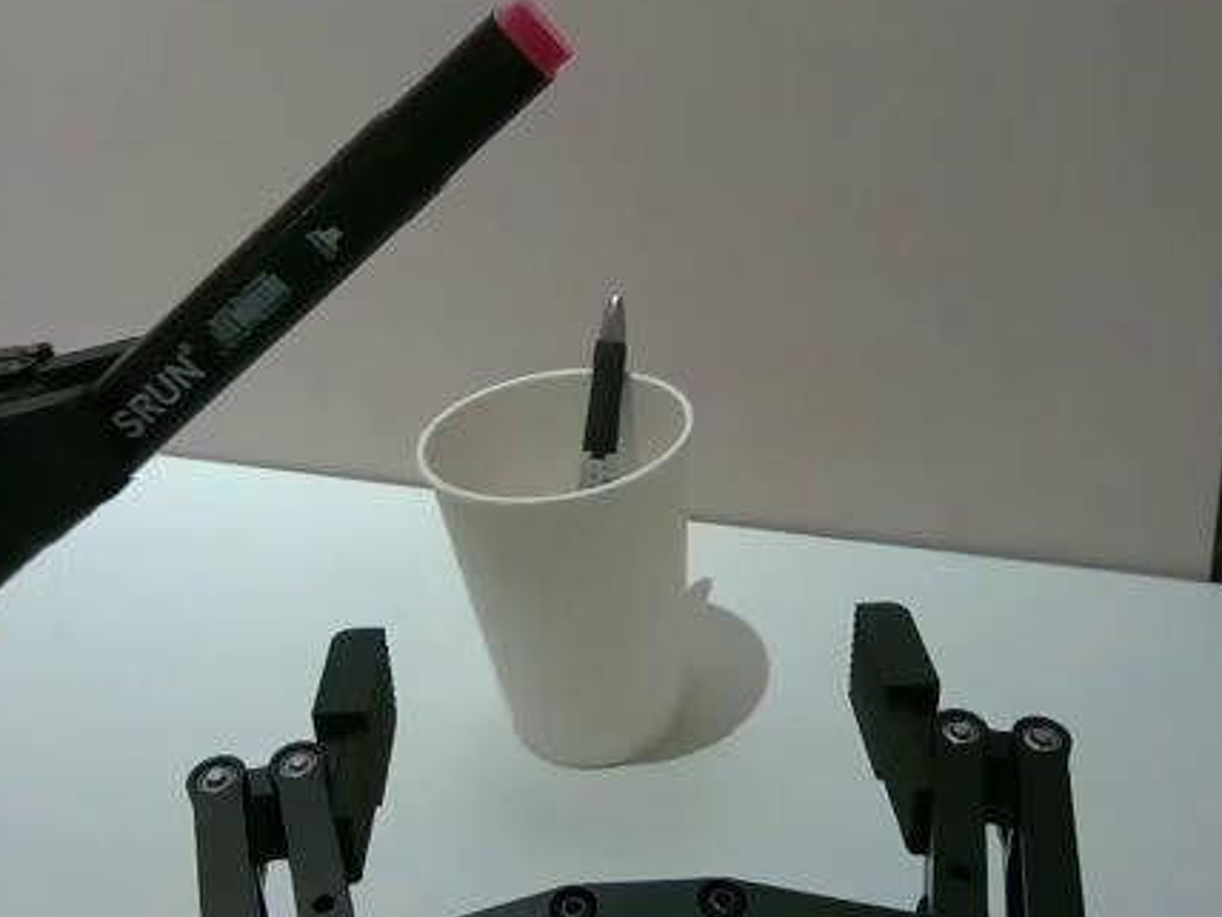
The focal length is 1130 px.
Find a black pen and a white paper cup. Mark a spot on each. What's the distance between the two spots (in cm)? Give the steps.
Black pen: at (598, 444), depth ≈ 38.4 cm
White paper cup: at (575, 572), depth ≈ 33.3 cm
Offset across the image ≈ 3.3 cm
Depth offset = 38.4 − 33.3 = 5.1 cm
Straight-line distance = √(offset across the image² + depth offset²) = √(3.3² + 5.1²) = 6.1 cm
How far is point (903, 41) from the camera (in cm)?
39.1
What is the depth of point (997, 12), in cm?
37.5
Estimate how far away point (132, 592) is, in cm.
51.4
